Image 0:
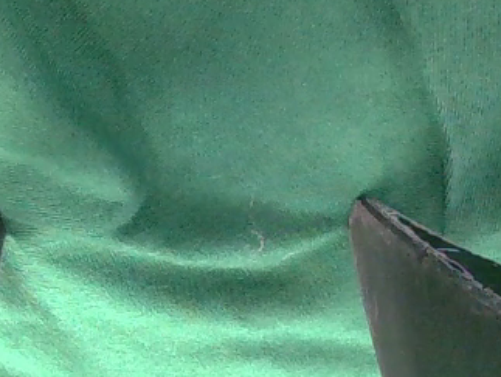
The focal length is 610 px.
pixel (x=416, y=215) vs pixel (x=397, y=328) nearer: Pixel (x=397, y=328)
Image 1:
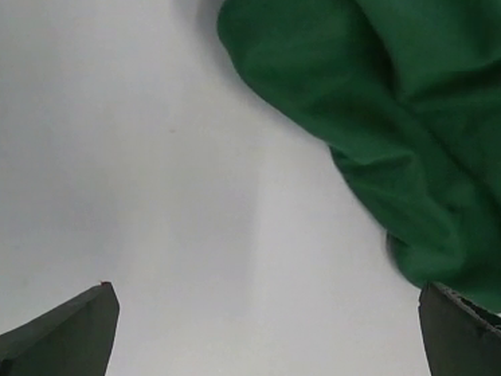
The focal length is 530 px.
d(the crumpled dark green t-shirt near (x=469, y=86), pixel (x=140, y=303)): 7.4in
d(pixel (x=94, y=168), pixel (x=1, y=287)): 2.5in
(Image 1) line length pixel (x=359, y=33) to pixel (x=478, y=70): 2.7in
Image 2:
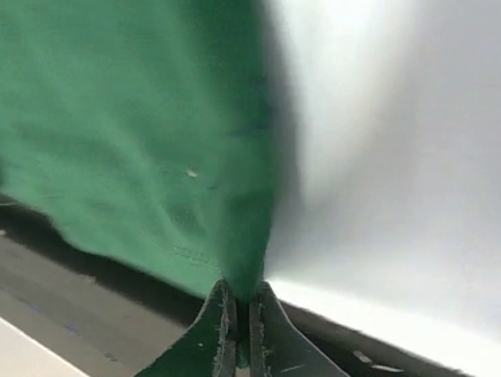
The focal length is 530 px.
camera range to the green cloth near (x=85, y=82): 5.7in
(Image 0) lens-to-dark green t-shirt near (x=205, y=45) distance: 4.8in
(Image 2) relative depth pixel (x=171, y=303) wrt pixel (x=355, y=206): 3.8in
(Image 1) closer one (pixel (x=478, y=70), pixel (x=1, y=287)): Pixel (x=1, y=287)
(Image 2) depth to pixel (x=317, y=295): 6.0in
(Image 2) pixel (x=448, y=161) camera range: 4.0in
